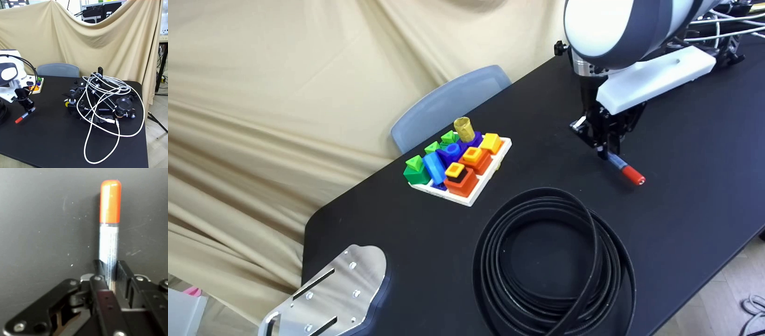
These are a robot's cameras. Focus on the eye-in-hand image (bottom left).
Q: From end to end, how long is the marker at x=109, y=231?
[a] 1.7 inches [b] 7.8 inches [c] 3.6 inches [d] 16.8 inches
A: c
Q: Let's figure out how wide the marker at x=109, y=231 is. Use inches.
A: 0.7 inches
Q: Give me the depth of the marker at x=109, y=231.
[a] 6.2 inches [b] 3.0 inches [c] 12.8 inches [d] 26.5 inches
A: a
